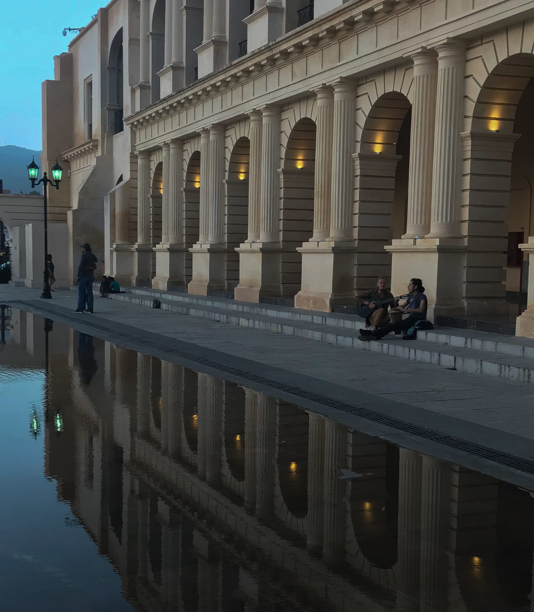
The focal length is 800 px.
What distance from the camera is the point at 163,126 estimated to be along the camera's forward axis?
1093 inches

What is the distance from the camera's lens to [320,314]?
16620 mm

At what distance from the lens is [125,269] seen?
1205 inches

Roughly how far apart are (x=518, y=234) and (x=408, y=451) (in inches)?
605

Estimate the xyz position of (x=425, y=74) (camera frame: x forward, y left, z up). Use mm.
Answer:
(14867, -2955, 4321)

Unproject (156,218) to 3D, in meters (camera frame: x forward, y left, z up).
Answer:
(29.90, 4.20, 3.30)

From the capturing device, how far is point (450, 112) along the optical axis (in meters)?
14.3

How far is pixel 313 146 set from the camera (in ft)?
67.2

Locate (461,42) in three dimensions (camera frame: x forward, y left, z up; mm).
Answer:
(14107, -3437, 4672)

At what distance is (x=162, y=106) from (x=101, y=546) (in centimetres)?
2440

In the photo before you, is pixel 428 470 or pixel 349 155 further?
pixel 349 155

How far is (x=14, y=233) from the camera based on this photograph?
36.8 meters

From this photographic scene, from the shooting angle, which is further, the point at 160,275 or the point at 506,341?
the point at 160,275

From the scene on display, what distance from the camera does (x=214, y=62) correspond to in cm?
2408

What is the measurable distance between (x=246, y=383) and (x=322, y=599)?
19.8 feet

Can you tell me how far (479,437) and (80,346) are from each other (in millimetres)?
8376

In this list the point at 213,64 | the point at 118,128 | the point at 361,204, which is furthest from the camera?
the point at 118,128

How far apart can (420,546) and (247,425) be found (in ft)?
10.4

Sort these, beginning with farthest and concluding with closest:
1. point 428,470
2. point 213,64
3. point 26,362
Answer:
point 213,64, point 26,362, point 428,470

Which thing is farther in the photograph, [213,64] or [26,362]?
[213,64]

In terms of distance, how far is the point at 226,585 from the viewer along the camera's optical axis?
3.83m

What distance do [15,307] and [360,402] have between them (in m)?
17.4

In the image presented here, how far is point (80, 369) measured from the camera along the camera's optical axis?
1076 centimetres
